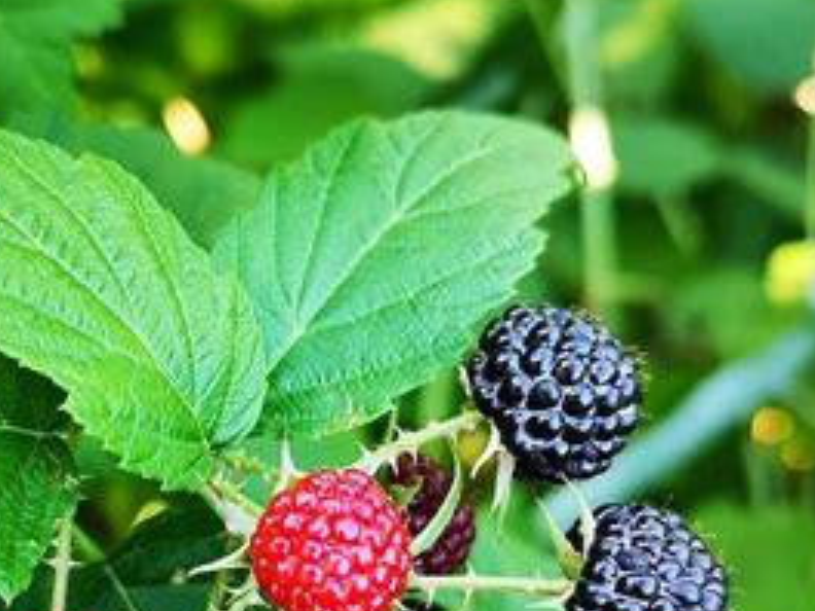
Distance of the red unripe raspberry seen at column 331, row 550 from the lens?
Depth: 17.9 centimeters.
